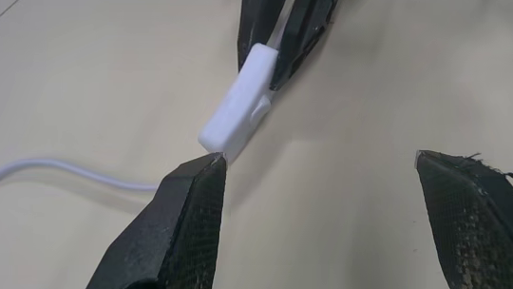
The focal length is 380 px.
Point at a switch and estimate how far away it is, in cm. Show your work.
Pixel: (239, 102)
Edge pixels: (228, 92), (263, 113)
Span in pixels = √((263 - 228)² + (113 - 92)²) = 41 px
Real span ≈ 2.0 cm
Depth = focal length · real span / span in pixels = 380 · 2.0 / 41 = 18.5 cm
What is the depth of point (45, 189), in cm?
19.2
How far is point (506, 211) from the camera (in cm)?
6.7
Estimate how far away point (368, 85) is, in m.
0.203
